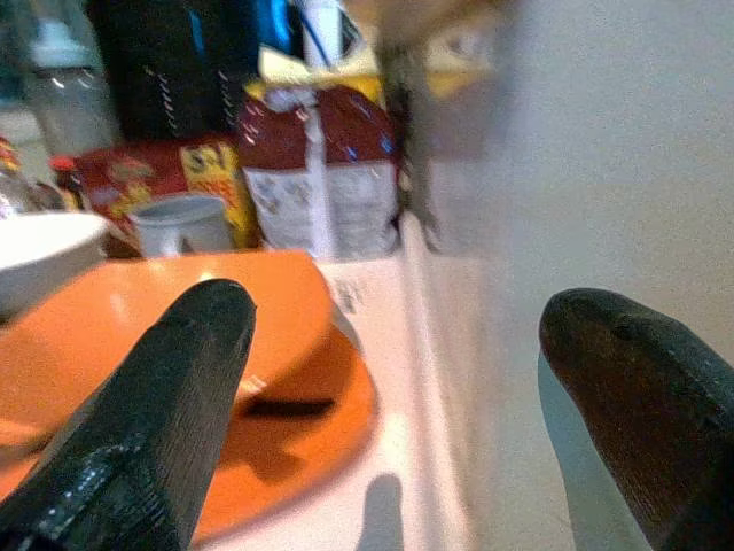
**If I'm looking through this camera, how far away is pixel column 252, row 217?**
48.4 cm

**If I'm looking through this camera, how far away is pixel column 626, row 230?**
9.0 cm

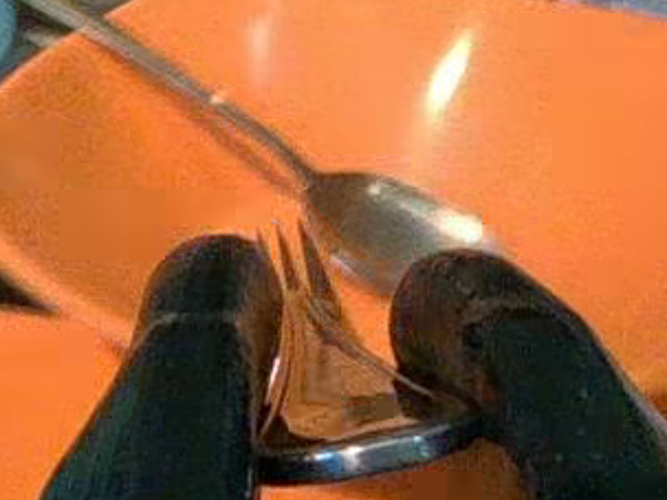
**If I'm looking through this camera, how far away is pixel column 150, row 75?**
25.3 cm

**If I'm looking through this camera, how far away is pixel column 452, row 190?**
25.6 cm

